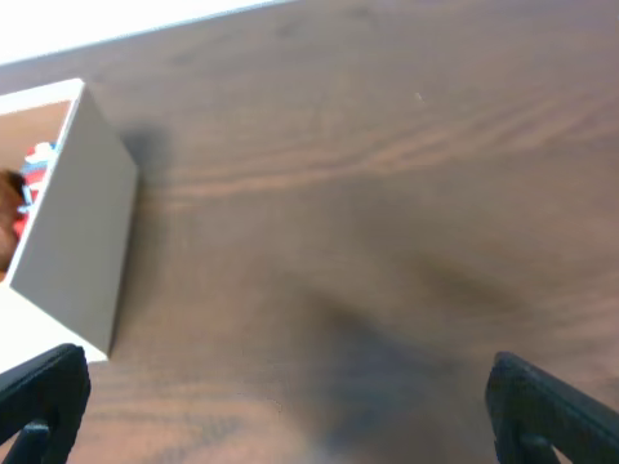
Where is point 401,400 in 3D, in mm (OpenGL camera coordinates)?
(52, -95, -241)

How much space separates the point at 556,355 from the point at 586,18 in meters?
0.366

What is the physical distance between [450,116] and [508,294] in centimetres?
17.5

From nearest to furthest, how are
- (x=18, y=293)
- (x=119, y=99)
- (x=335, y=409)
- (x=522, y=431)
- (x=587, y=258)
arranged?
1. (x=522, y=431)
2. (x=18, y=293)
3. (x=335, y=409)
4. (x=587, y=258)
5. (x=119, y=99)

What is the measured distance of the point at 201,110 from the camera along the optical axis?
43.2cm

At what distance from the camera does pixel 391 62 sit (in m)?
0.434

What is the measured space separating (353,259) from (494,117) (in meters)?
0.185

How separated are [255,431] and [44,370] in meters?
0.185

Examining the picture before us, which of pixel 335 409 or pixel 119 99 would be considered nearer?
pixel 335 409

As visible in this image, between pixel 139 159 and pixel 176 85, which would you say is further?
pixel 176 85

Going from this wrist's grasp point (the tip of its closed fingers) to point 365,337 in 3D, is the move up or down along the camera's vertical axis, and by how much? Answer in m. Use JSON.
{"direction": "down", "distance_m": 0.031}

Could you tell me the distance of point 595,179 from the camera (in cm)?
31.6

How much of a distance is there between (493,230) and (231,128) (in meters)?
0.252

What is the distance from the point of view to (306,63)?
0.454 meters

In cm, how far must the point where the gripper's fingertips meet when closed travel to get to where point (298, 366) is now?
17.1

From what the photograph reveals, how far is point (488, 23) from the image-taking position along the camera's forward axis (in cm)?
45.2

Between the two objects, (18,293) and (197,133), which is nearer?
(18,293)

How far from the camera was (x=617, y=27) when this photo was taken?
418 millimetres

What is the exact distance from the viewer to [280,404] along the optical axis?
0.810ft

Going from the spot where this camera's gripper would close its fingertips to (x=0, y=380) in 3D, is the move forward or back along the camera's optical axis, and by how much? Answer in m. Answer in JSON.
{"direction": "back", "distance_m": 0.024}

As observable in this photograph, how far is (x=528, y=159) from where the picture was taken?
0.334m

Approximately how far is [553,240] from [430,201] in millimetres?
85

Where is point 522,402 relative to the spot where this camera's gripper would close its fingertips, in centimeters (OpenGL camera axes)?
(4.8, 0.2, 1.2)

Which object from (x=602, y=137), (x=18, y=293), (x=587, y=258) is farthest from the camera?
(x=602, y=137)

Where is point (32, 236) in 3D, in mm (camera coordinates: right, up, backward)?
(-154, -2, -221)

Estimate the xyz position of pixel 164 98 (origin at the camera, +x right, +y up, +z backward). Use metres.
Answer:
(-0.162, 0.149, -0.454)

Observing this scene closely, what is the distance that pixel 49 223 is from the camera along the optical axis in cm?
23.8
